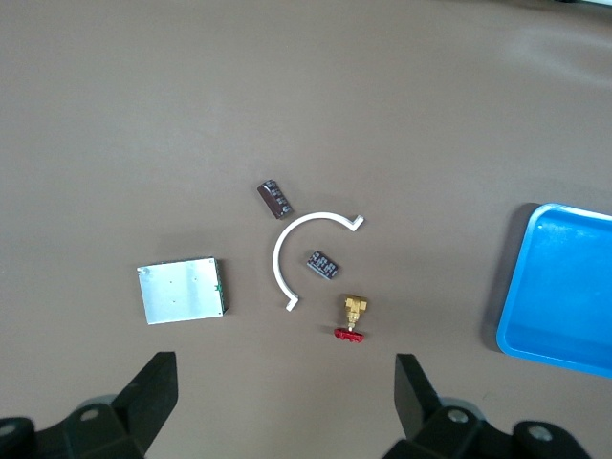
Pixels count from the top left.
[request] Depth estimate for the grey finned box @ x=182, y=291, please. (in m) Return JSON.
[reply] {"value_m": 0.608}
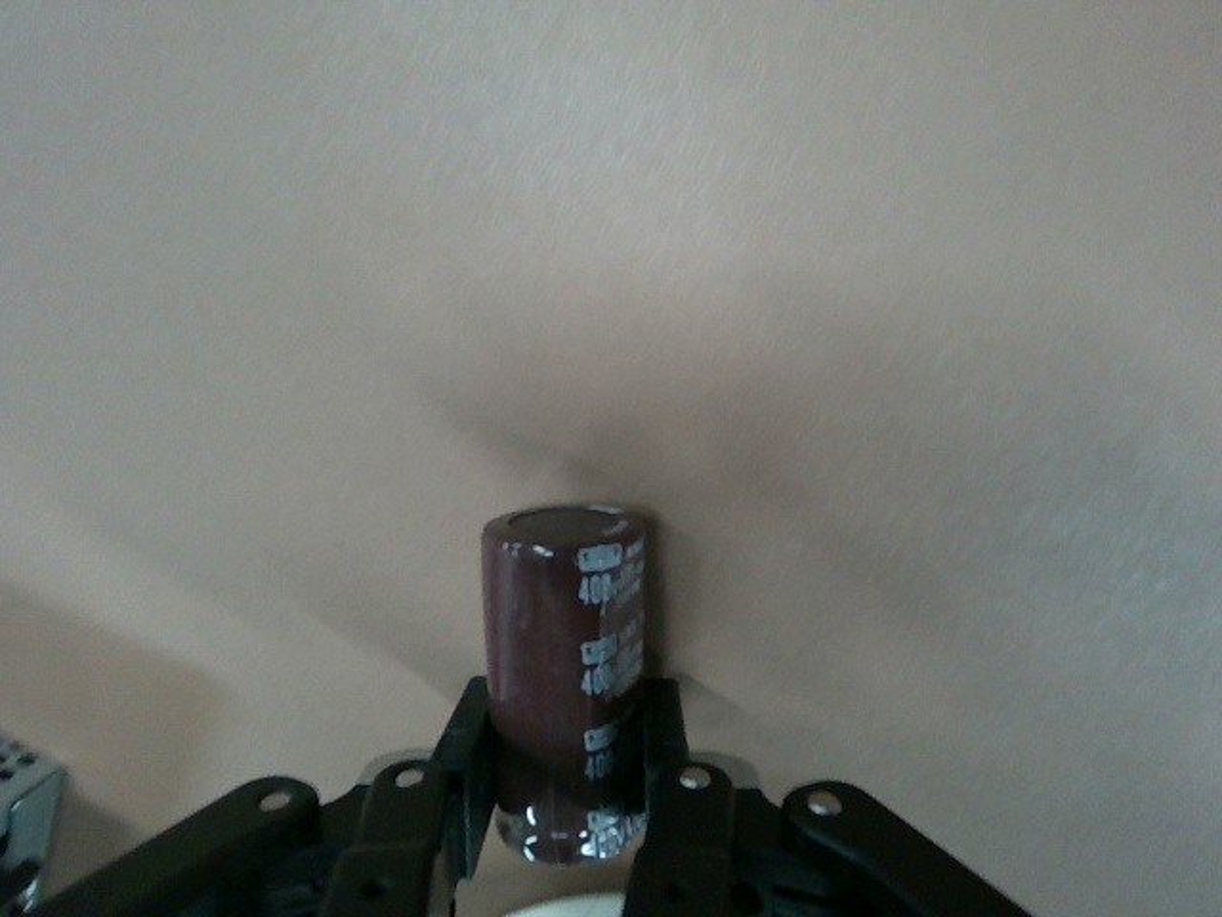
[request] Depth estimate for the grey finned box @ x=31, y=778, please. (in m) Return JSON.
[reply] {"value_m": 0.188}
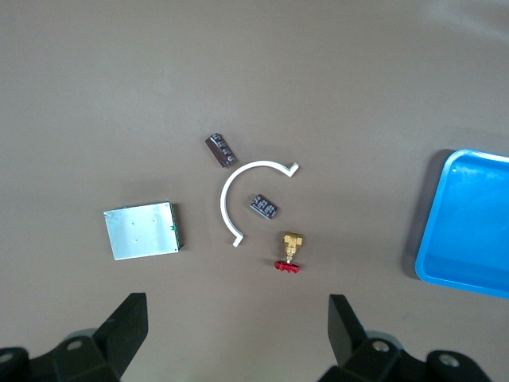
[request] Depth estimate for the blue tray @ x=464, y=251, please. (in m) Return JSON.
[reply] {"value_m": 0.613}
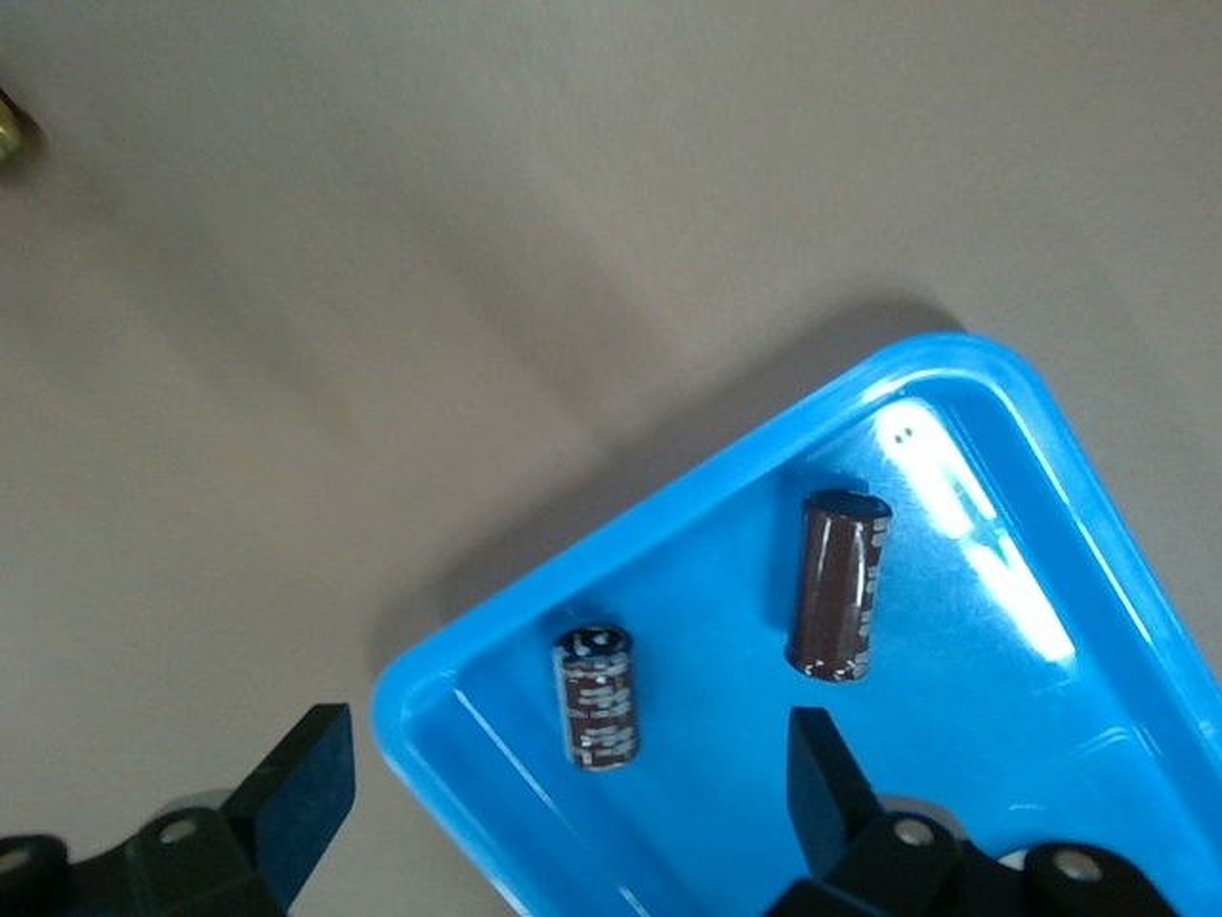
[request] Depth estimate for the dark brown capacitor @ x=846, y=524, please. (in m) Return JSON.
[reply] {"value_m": 0.239}
